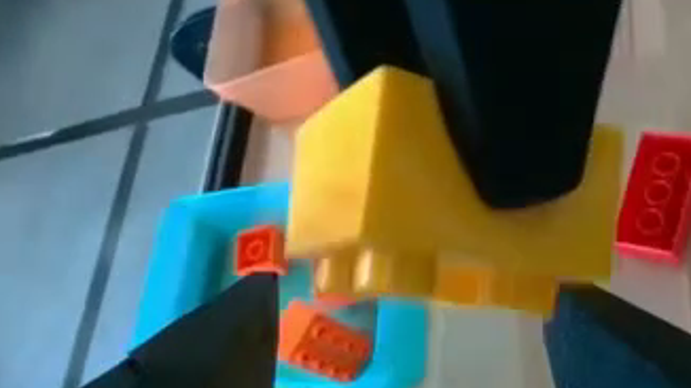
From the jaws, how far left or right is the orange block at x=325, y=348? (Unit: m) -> Left by 0.031m
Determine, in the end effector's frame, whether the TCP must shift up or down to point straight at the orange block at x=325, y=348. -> Down
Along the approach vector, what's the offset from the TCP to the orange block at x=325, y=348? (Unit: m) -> 0.235m
